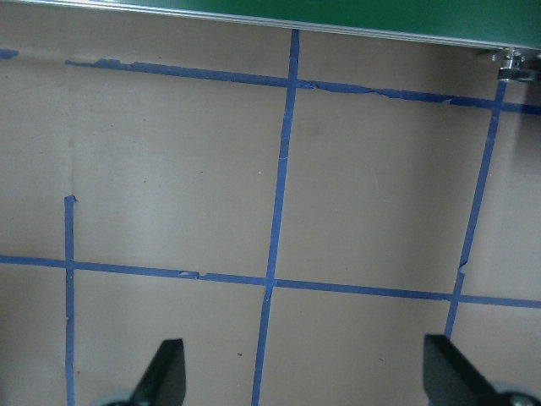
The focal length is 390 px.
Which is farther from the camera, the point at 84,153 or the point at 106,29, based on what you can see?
the point at 84,153

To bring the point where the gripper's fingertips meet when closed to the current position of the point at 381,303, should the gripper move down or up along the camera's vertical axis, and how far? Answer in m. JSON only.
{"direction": "down", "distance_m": 0.070}

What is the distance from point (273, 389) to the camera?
52.5 cm

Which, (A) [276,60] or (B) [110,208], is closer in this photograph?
(A) [276,60]

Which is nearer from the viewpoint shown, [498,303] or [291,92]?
[291,92]

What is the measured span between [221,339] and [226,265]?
10.2cm

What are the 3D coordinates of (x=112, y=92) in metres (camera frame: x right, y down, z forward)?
(-0.177, -0.123, 0.437)

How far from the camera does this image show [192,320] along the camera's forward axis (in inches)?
19.71

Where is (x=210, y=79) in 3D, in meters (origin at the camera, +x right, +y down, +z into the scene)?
(-0.068, -0.137, 0.436)

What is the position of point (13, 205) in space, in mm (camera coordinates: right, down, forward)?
(-306, 2, 463)

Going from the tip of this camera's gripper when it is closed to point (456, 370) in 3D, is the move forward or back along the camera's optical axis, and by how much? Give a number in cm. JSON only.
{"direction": "back", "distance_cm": 4.2}

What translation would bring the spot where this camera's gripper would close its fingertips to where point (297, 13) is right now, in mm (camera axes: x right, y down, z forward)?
(11, -229, 195)

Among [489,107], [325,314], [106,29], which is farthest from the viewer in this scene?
[325,314]

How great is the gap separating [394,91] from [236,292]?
30.4cm

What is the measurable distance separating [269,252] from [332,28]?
259 millimetres

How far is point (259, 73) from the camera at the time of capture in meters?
0.44

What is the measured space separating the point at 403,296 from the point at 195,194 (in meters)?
0.29

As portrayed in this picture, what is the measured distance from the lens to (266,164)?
1.506 feet

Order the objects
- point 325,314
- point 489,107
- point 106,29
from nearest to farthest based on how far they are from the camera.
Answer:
point 106,29
point 489,107
point 325,314

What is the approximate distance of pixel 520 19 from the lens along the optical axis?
36.3cm

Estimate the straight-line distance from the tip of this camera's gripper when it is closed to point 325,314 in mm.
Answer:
357

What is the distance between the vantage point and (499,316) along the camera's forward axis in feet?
1.67

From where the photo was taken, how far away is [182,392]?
0.462 feet

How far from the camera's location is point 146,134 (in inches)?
17.65

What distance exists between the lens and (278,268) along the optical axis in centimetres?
48.8

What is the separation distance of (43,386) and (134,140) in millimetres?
353

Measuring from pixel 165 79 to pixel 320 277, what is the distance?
29.7cm
